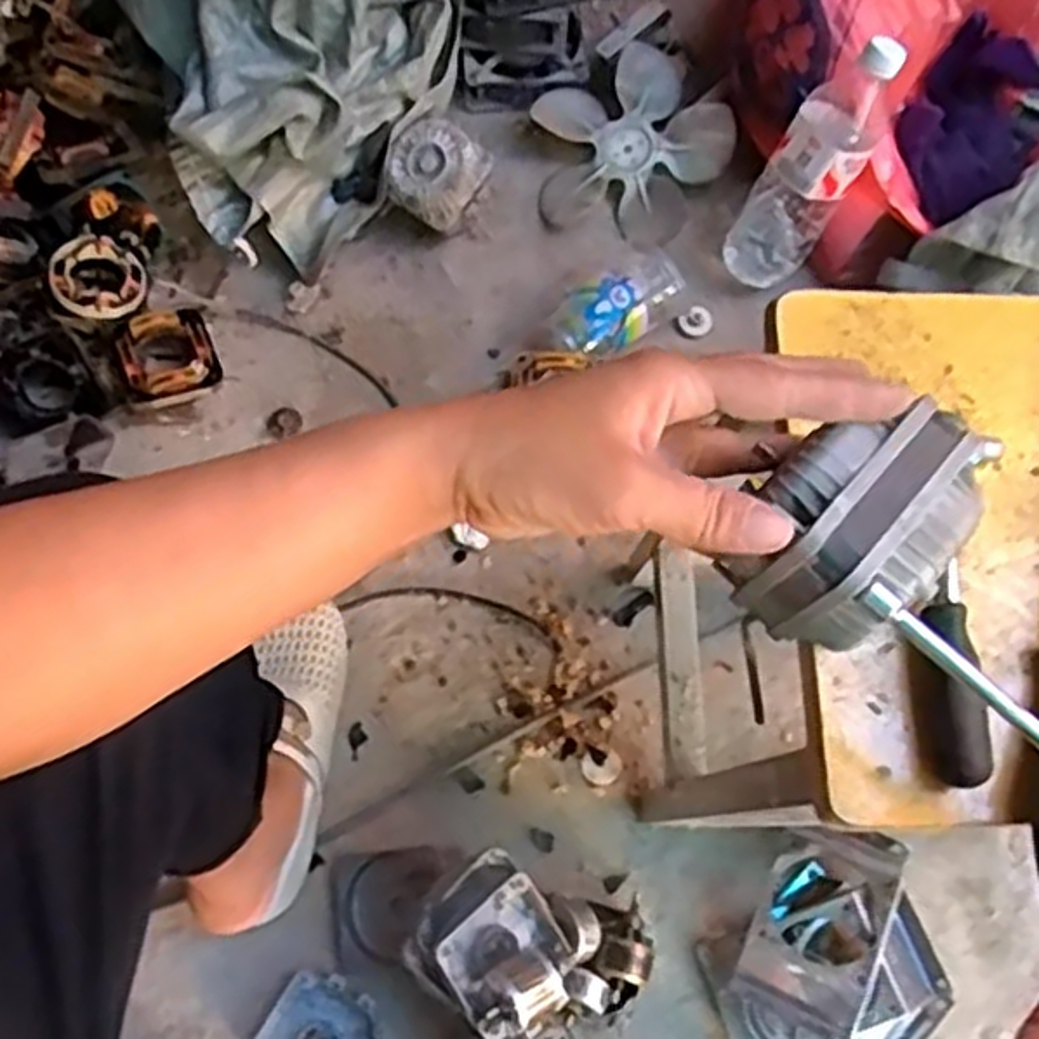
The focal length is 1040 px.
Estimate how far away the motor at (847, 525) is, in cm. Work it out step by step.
Edges: (937, 406), (775, 639)
Physical size ≈ 10.4 cm
Size in the image = sqrt((937 - 775)^2 + (639 - 406)^2) = 284 px
Depth = focal length * physical size / size in the image = 1040 * 10.4 / 284 = 38.1 cm
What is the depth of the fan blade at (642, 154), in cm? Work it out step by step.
Edges: (637, 41), (637, 246)
Physical size ≈ 19.6 cm
Size in the image = 246 - 41 = 205 px
Depth = focal length * physical size / size in the image = 1040 * 19.6 / 205 = 99.4 cm
